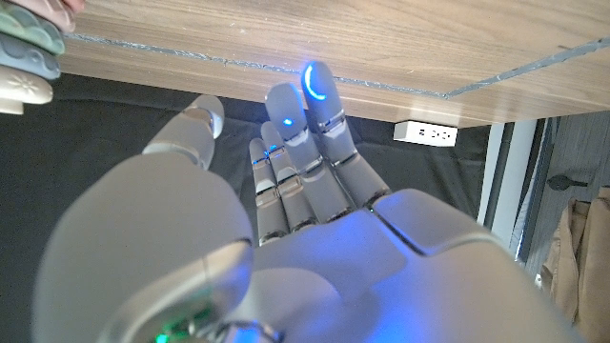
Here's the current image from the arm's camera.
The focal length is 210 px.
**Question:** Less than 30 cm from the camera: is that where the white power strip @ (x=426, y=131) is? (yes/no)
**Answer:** no

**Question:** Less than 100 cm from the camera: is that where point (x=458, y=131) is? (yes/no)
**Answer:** yes

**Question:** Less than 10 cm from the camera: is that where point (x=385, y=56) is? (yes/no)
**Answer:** no

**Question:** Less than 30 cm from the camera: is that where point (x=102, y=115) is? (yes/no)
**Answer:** no

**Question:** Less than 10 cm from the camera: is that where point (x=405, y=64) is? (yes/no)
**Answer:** no

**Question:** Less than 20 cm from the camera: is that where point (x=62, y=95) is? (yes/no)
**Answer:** no

